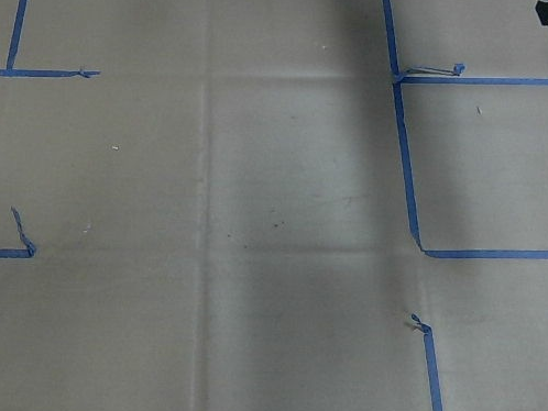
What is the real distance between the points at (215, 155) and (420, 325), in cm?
30.5
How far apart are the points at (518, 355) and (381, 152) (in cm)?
27.7
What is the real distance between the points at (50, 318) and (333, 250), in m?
0.316
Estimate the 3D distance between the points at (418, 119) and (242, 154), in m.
0.225
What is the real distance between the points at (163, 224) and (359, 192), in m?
0.231
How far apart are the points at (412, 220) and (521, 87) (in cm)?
24.8
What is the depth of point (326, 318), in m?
0.827
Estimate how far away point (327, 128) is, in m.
0.943
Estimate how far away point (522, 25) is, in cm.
103.9
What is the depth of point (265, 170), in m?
0.908
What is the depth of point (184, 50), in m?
0.992
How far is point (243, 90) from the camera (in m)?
0.958
